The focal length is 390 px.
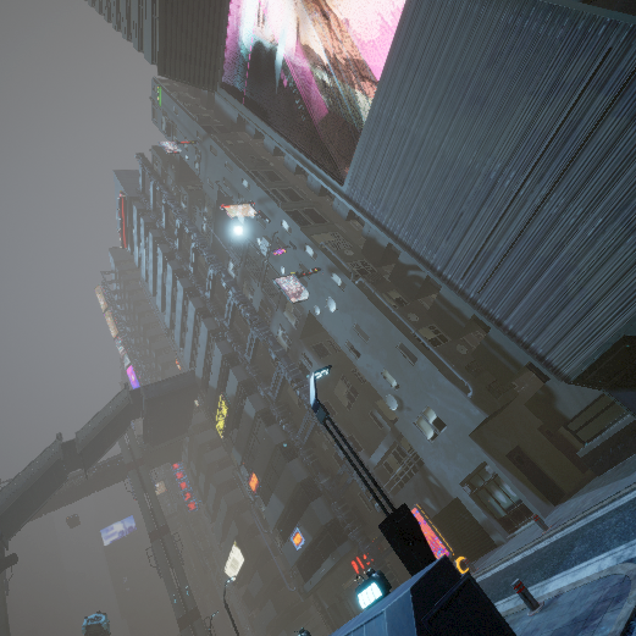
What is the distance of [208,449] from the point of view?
55322mm

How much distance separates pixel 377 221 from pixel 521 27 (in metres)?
8.41

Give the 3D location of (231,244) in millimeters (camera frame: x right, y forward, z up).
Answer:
(-7779, 33998, 6567)

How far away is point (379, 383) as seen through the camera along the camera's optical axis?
2294 centimetres

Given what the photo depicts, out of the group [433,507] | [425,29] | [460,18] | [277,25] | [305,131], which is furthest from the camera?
[277,25]

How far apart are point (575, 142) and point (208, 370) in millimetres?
34048

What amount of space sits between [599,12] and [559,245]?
614 cm

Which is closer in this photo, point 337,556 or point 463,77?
point 463,77

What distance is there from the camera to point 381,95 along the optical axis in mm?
15868

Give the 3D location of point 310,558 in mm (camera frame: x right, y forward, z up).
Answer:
(-639, 29635, -17303)

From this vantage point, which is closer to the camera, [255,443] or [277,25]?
[255,443]

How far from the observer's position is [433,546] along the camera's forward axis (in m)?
22.9

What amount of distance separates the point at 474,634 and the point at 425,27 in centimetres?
1696

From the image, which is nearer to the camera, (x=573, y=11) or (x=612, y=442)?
(x=573, y=11)

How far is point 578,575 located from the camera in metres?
9.23

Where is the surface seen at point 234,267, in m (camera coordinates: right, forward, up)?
(-7.55, 34.59, 4.57)

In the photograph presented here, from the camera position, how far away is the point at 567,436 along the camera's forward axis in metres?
20.7

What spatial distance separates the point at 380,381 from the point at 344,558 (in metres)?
14.8

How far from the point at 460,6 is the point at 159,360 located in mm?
60030

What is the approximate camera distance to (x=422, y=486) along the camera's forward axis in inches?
875

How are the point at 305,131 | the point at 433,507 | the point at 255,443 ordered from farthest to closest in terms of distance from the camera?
the point at 305,131, the point at 255,443, the point at 433,507

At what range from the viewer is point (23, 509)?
32473 millimetres

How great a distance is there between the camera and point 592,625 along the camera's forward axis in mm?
6895
